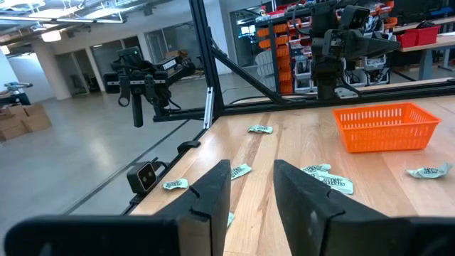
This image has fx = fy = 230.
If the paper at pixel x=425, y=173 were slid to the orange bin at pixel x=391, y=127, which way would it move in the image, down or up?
up
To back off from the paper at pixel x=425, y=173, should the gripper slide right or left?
left
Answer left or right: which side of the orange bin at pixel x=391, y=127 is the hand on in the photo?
left
